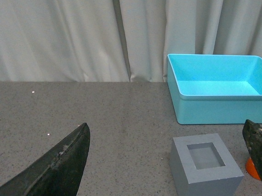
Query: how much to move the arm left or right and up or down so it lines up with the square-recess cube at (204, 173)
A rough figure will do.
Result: 79 millimeters to the right and 181 millimeters down
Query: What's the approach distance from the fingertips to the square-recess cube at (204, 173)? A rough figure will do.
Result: roughly 104 millimeters
